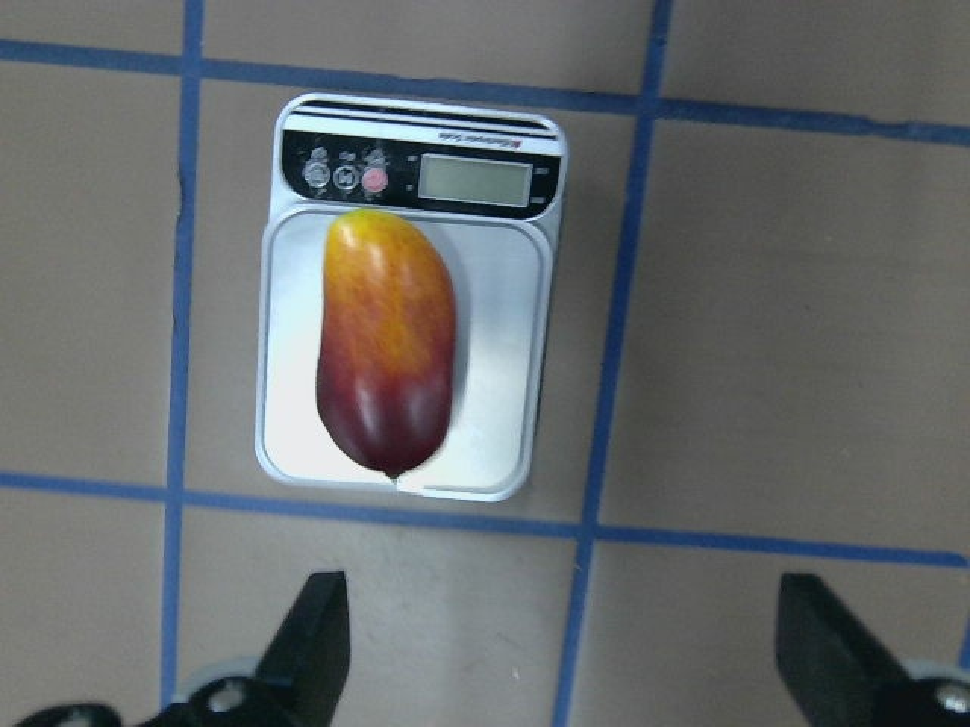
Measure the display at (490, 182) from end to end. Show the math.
Actual size ≈ 5.4 cm
Endpoints: (421, 175), (529, 186)
Apparent size = √((529 − 421)² + (186 − 175)²) = 109 px
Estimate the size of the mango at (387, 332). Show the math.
Actual size ≈ 11.3 cm
Endpoints: (379, 470), (395, 215)
Apparent size = √((395 − 379)² + (470 − 215)²) = 256 px
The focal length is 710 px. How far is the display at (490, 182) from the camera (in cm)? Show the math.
Distance from the camera = focal length × actual size ÷ apparent size = 710 × 5.4 ÷ 109 = 35.2 cm
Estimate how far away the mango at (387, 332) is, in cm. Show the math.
Distance from the camera = focal length × actual size ÷ apparent size = 710 × 11.3 ÷ 256 = 31.3 cm
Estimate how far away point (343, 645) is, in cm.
13.9
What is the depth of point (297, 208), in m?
0.345
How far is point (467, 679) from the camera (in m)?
0.436
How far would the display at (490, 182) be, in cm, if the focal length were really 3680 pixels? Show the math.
Distance from the camera = focal length × actual size ÷ apparent size = 3680 × 5.4 ÷ 109 = 182.3 cm
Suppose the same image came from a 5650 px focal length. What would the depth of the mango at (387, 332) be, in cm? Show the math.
Distance from the camera = focal length × actual size ÷ apparent size = 5650 × 11.3 ÷ 256 = 249.4 cm
